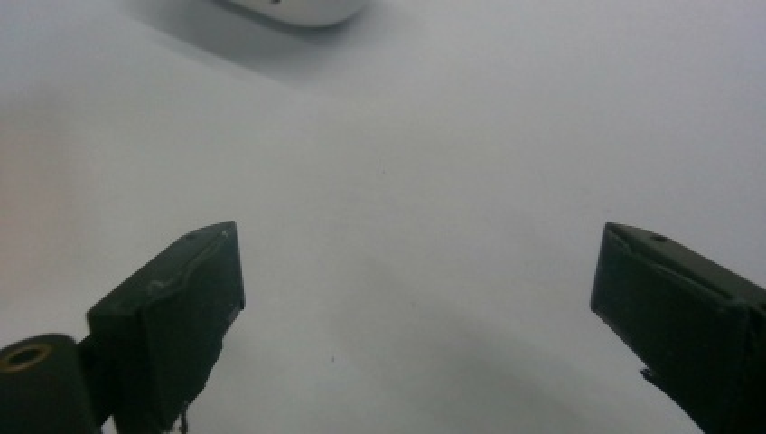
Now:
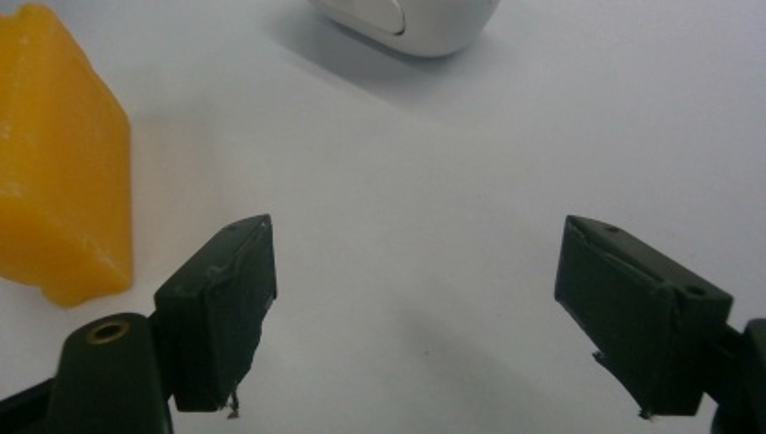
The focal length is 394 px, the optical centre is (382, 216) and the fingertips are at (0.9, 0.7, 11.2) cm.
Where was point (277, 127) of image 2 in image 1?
[141, 115]
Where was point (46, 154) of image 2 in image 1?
out of view
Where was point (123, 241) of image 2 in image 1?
out of view
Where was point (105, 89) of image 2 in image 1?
out of view
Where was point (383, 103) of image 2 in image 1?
[269, 82]
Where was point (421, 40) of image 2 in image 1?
[303, 8]
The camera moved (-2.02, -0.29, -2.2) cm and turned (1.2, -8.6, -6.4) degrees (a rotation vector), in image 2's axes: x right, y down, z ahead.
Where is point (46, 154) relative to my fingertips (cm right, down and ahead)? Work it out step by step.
In image 1: out of view, so can't triangulate
Depth by eye ≈ 13.0 cm
Right of the camera = (x - centre x) · depth / focal length = (46 - 382) · 13.0 / 394 = -11.1 cm
Down from the camera = (y - centre y) · depth / focal length = (154 - 216) · 13.0 / 394 = -2.0 cm
From the fingertips = (right, down, depth) - fingertips = (-11.1, -2.0, 13.0) - (0.9, 0.7, 11.2) = (-12.0, -2.7, 1.8) cm
Would the fingertips close on that exact spot? no
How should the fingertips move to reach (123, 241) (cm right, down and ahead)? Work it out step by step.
In image 1: out of view, so can't triangulate
Depth by eye ≈ 16.6 cm
Right of the camera = (x - centre x) · depth / focal length = (123 - 382) · 16.6 / 394 = -10.9 cm
Down from the camera = (y - centre y) · depth / focal length = (241 - 216) · 16.6 / 394 = 1.1 cm
From the fingertips = (right, down, depth) - fingertips = (-10.9, 1.1, 16.6) - (0.9, 0.7, 11.2) = (-11.8, 0.4, 5.4) cm
Would the fingertips close on that exact spot? no
